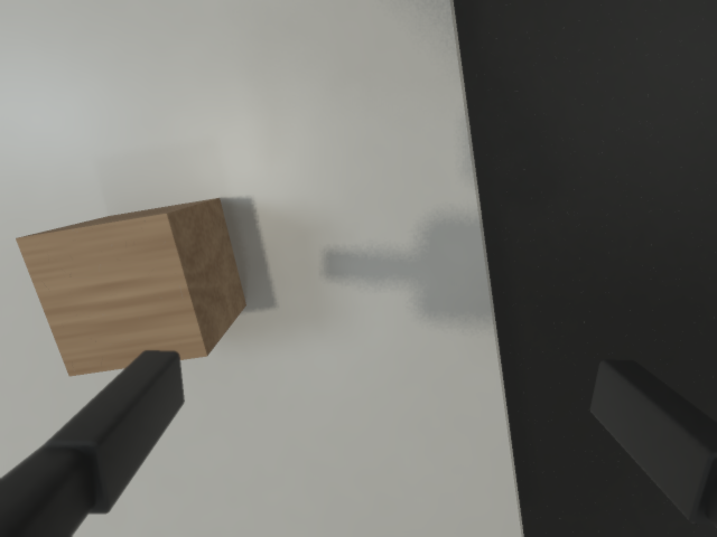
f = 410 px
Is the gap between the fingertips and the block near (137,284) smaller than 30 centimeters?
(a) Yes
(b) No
a
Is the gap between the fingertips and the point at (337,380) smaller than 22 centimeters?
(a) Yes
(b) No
a
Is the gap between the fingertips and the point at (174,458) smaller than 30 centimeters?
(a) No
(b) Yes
b
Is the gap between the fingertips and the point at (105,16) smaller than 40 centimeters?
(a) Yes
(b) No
a
